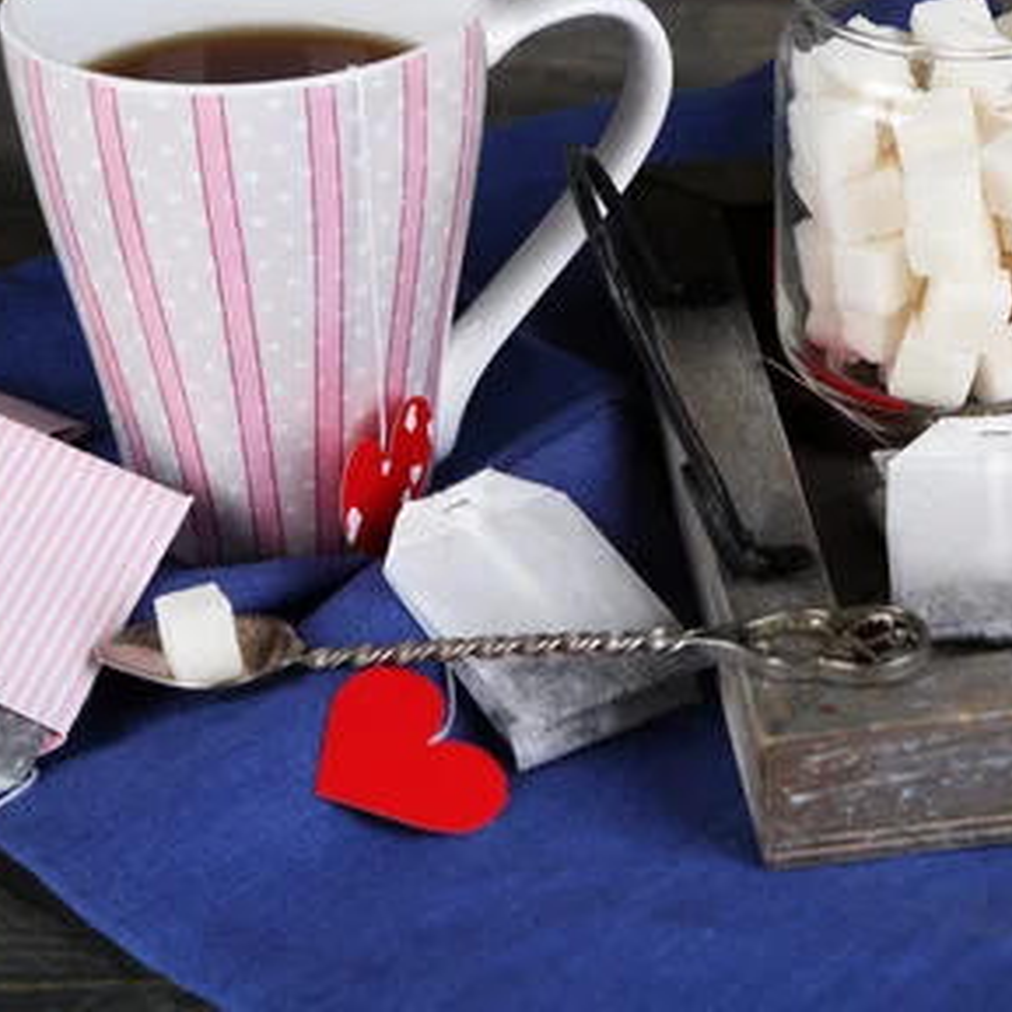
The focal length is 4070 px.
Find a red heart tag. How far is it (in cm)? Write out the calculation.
Location: (404, 758)
Edge pixels: (330, 705), (491, 821)
Span in pixels = √((491 - 330)² + (821 - 705)²) = 198 px
Real span ≈ 3.9 cm
Depth = focal length × real span / span in pixels = 4070 × 3.9 / 198 = 80.2 cm
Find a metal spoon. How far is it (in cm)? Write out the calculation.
Location: (740, 646)
Edge pixels: (96, 653), (929, 646)
Span in pixels = √((929 - 96)² + (653 - 646)²) = 833 px
Real span ≈ 16.3 cm
Depth = focal length × real span / span in pixels = 4070 × 16.3 / 833 = 79.6 cm
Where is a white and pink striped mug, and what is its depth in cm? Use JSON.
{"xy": [288, 201], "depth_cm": 81.7}
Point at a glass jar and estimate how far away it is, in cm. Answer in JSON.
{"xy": [961, 169], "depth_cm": 86.3}
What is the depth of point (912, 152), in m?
0.868
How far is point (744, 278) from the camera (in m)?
0.962
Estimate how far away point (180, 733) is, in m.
0.817
